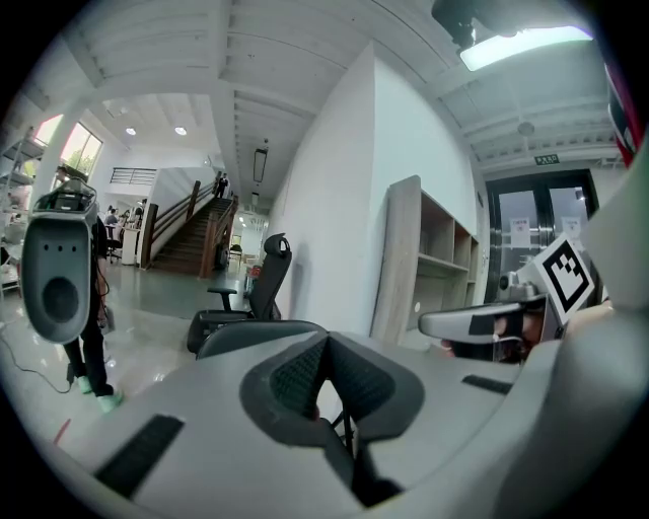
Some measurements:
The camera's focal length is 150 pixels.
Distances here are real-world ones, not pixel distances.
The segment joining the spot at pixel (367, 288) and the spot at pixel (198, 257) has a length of 3.5 m.
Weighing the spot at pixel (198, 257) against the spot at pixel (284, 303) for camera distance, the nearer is the spot at pixel (284, 303).
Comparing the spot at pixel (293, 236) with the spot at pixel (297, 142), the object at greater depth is the spot at pixel (297, 142).
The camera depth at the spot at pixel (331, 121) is 1.0 m.
